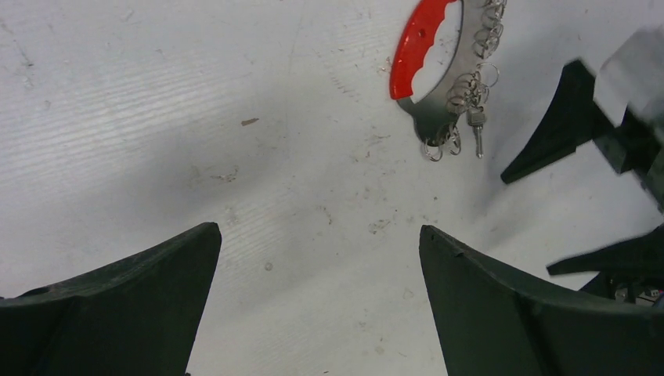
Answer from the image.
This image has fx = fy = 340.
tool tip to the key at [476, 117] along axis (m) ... 0.183
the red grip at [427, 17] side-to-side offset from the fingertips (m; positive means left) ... -0.086
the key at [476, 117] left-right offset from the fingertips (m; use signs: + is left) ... -0.145
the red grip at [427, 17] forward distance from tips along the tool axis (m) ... 0.217
